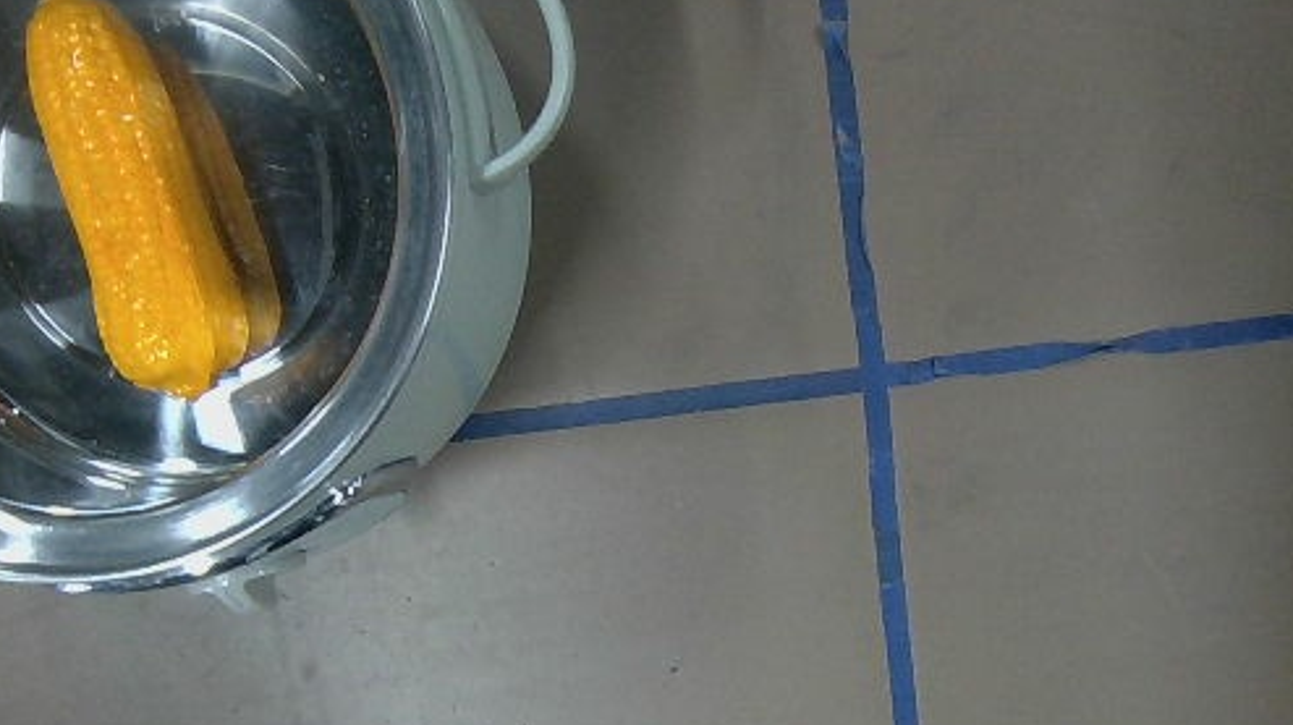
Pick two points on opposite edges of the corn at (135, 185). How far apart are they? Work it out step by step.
True size ≈ 4.0 cm
Edges: (68, 205), (193, 168)
Apparent size = √((193 - 68)² + (205 - 168)²) = 130 px
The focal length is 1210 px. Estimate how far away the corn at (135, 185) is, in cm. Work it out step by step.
Distance from the camera = focal length · true size / apparent size = 1210 · 4.0 / 130 = 37.2 cm
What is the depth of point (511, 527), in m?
0.49
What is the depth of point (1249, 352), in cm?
47.5
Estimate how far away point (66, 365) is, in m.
0.43
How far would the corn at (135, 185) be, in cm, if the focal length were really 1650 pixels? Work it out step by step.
Distance from the camera = focal length · true size / apparent size = 1650 · 4.0 / 130 = 50.8 cm
